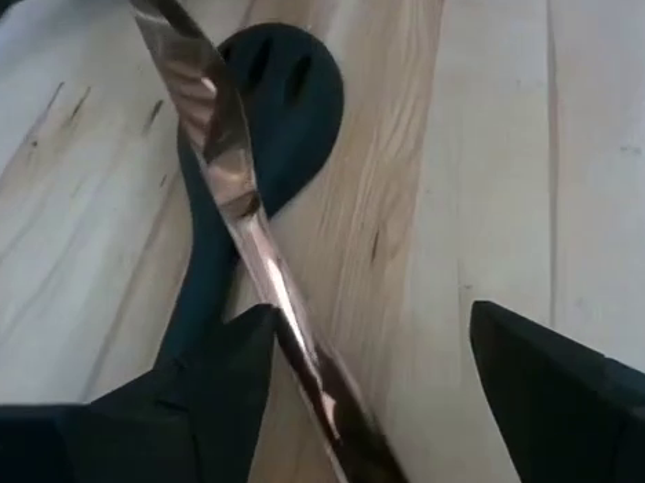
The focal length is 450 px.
From the camera's point of view, is the spot at (24, 86) or the spot at (145, 394) farther away? Reply in plain English. Between the spot at (145, 394) and the spot at (24, 86), the object deeper in the scene is the spot at (24, 86).
Please report the distance between the lens and the black slotted spoon at (272, 119). Measure in inches. Reply in plain English. Looking through the camera, the black slotted spoon at (272, 119) is about 5.7 inches away.
Give me the depth of the spot at (393, 134). Measure in inches. Reply in plain English. The camera is separated from the spot at (393, 134) by 6.1 inches.
Okay, the spot at (349, 341) versus the spot at (121, 18): which one's closer to the camera? Reply in plain English. In the depth comparison of the spot at (349, 341) and the spot at (121, 18), the closer one is the spot at (349, 341).
how far away is the spot at (105, 258) from the camera in this shot
Measure in inches. Reply in plain English. From the lens, the spot at (105, 258) is about 5.2 inches away.
